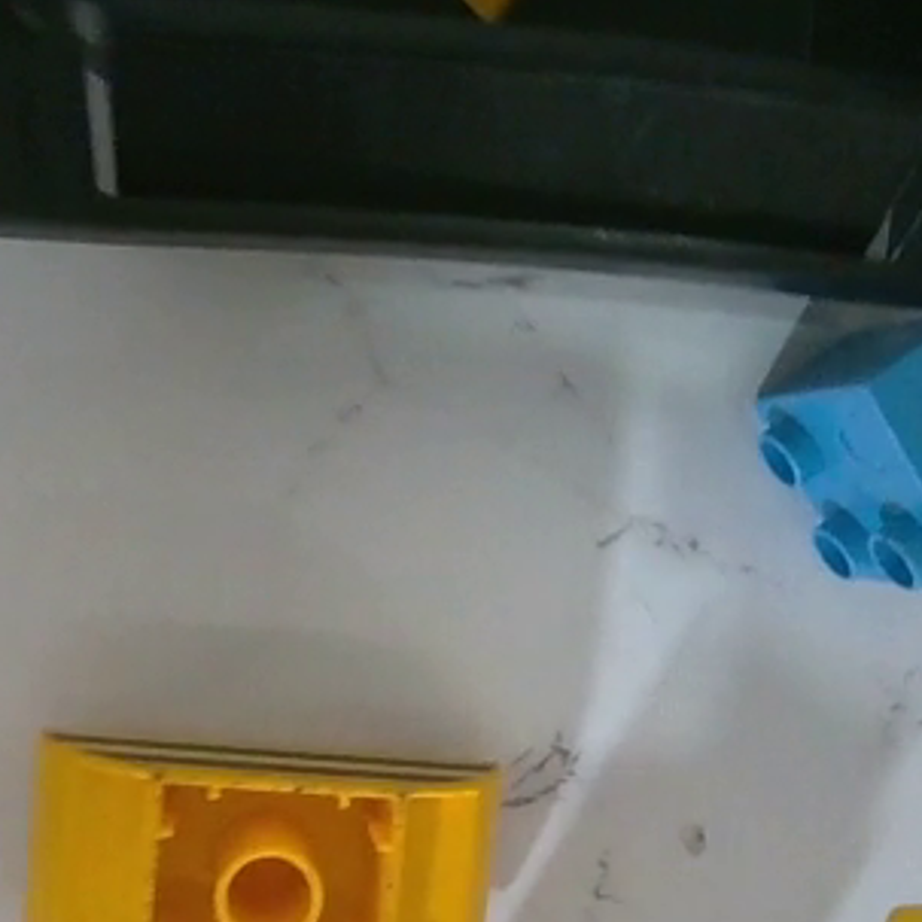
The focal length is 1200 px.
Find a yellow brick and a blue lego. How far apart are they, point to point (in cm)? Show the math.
Yellow brick: pixel (211, 887), depth ≈ 15.0 cm
Blue lego: pixel (914, 439), depth ≈ 14.5 cm
Offset across the image ≈ 10.3 cm
Depth offset = 15.0 − 14.5 = 0.5 cm
Straight-line distance = √(offset across the image² + depth offset²) = √(10.3² + 0.5²) = 10.3 cm
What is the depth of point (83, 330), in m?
0.159
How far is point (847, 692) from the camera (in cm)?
18.2
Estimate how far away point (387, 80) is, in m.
0.122
